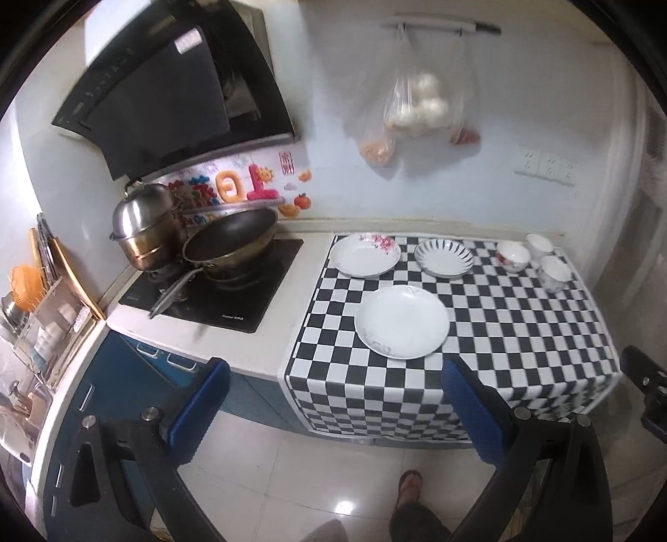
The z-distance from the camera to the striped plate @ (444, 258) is 0.752 meters.
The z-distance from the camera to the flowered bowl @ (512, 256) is 0.665 meters.
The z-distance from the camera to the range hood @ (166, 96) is 0.444 meters.
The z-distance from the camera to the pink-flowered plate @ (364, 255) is 0.807 meters.
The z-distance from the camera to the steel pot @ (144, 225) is 0.693 meters.
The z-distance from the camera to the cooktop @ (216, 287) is 0.771 meters.
